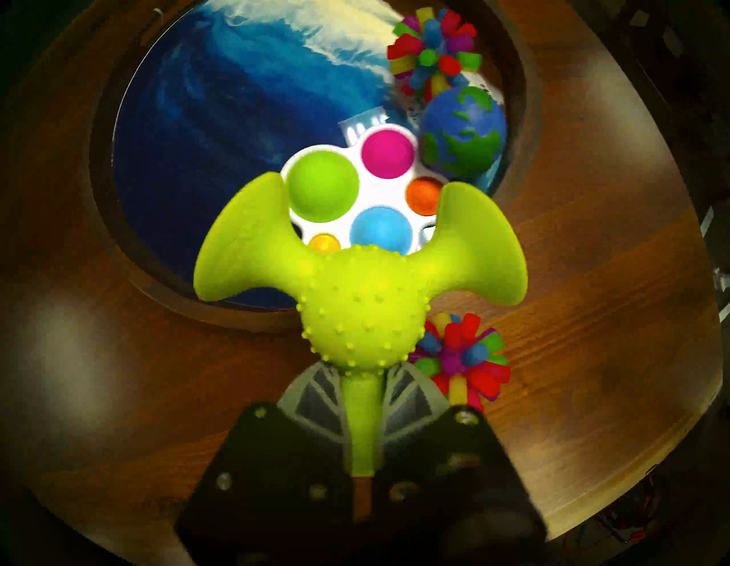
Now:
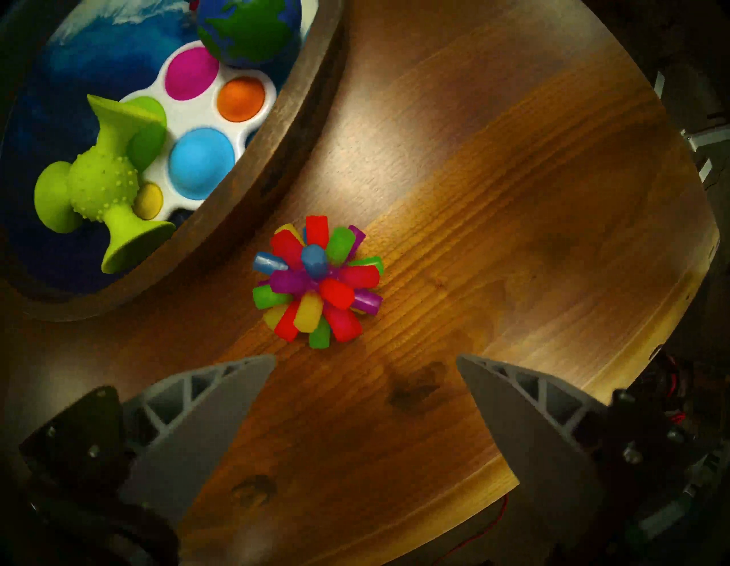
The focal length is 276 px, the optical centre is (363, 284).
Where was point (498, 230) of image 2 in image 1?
[577, 353]
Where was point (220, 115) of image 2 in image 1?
[407, 204]
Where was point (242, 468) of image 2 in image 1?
hidden
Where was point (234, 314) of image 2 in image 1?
hidden
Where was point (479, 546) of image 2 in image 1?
out of view
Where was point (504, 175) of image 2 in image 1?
[592, 312]
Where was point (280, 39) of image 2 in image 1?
[481, 170]
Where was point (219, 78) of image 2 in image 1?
[413, 170]
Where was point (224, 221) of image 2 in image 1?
hidden
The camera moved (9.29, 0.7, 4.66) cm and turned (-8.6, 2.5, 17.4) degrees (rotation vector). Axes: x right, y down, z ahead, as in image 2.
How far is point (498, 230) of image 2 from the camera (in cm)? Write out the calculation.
In image 1: (577, 353)
Lens distortion: too large to triangulate
Depth ≈ 19.6 cm
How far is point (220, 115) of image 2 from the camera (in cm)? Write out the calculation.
In image 1: (407, 204)
Lens distortion: too large to triangulate
Depth ≈ 16.4 cm
